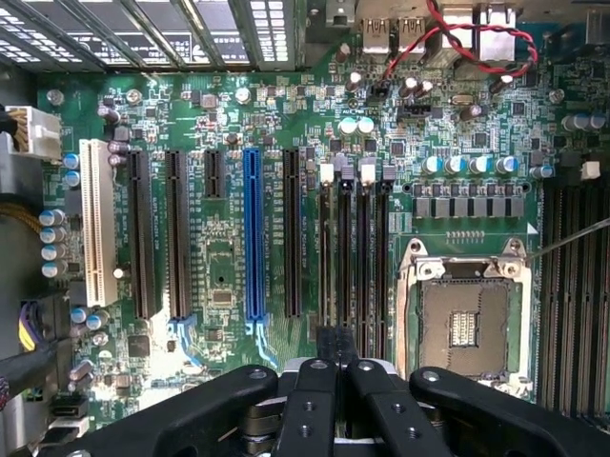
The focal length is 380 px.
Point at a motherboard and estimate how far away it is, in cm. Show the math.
Location: (249, 209)
Edge pixels: (47, 242), (542, 212)
Apparent span = √((542 − 47)² + (242 − 212)²) = 496 px
Physical span ≈ 27.3 cm
Distance from the camera = focal length × physical span / apparent span = 380 × 27.3 / 496 = 20.9 cm
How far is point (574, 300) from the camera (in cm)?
21.3
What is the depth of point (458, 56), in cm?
18.7
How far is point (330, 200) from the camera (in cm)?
20.4
